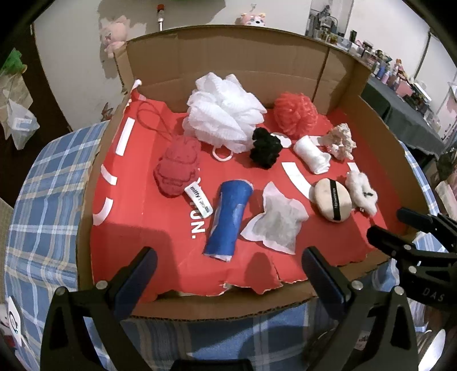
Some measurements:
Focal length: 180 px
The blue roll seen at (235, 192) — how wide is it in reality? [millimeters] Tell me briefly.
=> Roughly 25 mm.
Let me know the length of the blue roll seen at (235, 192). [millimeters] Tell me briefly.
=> About 75 mm, I think.
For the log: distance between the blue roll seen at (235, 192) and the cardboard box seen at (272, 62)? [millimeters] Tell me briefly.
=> Approximately 194 mm.
